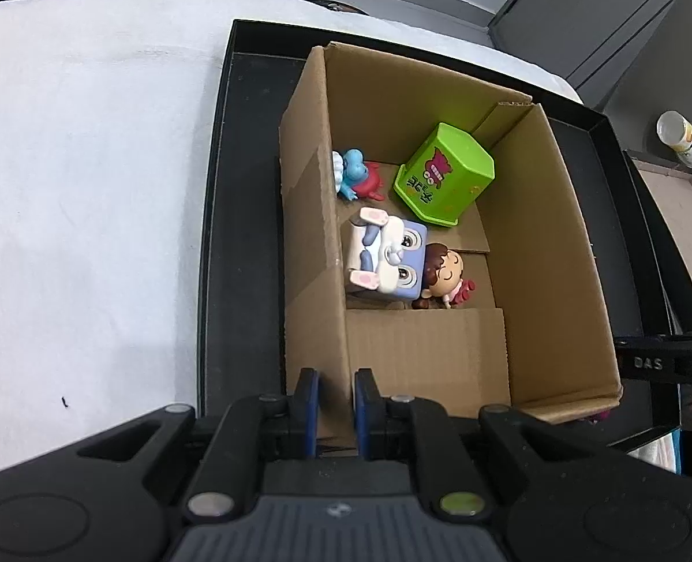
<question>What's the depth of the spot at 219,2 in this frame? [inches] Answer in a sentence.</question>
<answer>Measured from the camera, the spot at 219,2 is 12.8 inches away.</answer>
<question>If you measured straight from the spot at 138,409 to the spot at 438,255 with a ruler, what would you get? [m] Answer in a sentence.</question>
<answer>distance from the spot at 138,409 to the spot at 438,255 is roughly 0.196 meters</answer>
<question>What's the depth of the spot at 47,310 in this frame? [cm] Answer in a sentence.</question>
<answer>The spot at 47,310 lies at roughly 20.5 centimeters from the camera.</answer>
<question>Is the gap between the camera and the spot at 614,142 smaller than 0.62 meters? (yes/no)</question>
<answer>Yes.</answer>
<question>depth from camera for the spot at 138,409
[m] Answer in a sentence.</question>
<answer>The camera is separated from the spot at 138,409 by 0.206 meters.</answer>
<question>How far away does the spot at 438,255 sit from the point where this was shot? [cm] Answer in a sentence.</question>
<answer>From the lens, the spot at 438,255 is about 25.9 centimeters away.</answer>
